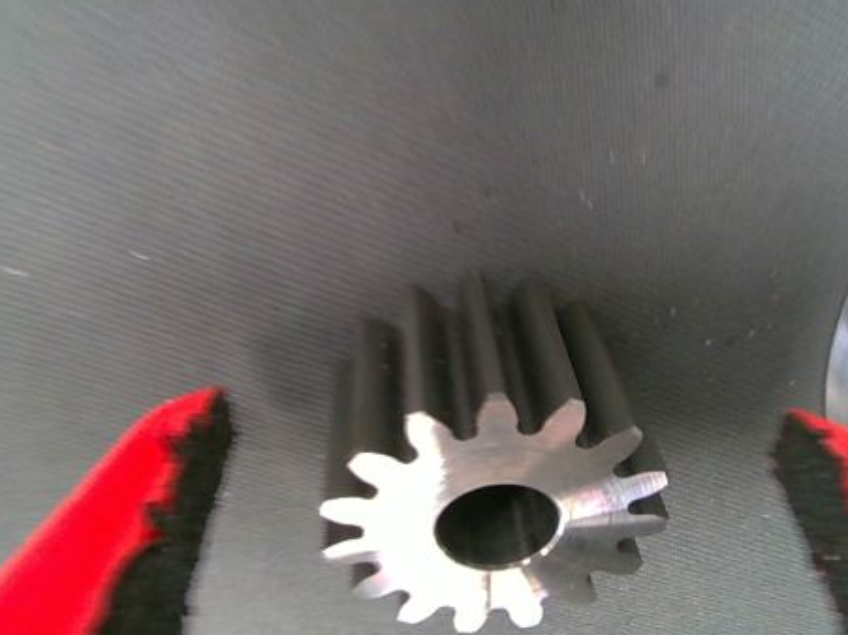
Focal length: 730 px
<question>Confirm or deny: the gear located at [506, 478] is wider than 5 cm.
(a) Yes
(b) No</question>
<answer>b</answer>
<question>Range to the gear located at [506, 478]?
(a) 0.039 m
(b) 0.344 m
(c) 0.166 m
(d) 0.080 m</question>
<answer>d</answer>
